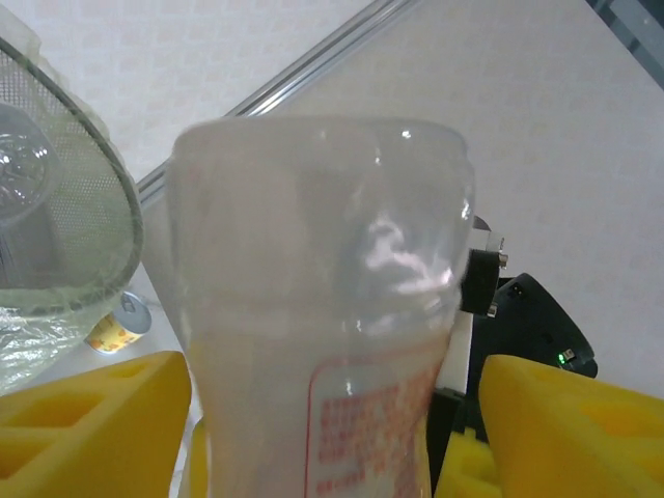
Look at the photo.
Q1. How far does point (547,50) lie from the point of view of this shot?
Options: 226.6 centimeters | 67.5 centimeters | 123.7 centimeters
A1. 67.5 centimeters

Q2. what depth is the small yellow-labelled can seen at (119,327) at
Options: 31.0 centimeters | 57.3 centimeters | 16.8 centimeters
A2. 57.3 centimeters

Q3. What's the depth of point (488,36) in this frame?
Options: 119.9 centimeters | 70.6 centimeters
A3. 70.6 centimeters

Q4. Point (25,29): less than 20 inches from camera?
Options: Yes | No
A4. Yes

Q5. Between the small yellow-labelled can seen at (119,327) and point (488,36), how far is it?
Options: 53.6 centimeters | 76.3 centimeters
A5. 76.3 centimeters

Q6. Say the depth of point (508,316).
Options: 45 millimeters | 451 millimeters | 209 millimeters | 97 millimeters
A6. 209 millimeters

